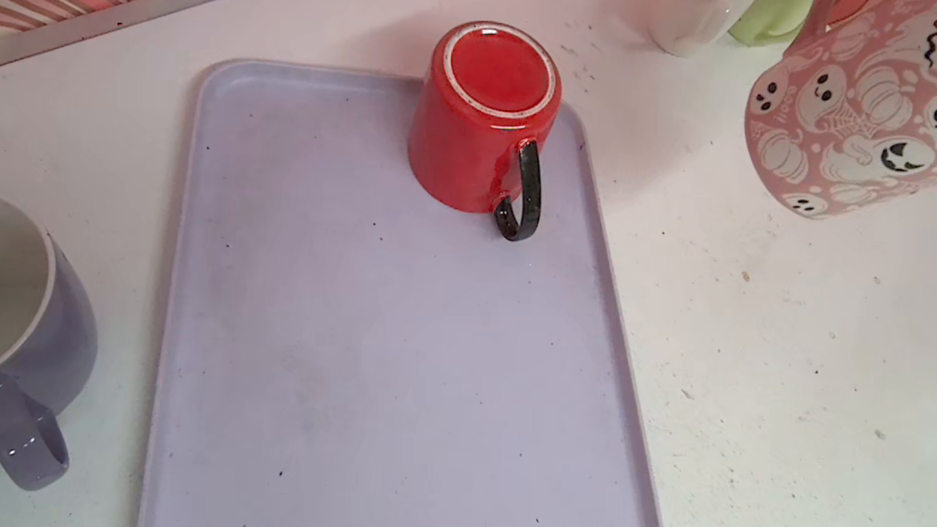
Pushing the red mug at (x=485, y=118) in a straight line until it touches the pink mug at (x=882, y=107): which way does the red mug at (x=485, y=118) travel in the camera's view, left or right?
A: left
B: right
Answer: B: right
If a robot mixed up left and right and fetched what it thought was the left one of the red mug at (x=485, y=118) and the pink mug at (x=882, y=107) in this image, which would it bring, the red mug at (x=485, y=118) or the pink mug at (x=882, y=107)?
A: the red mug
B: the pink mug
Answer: B: the pink mug
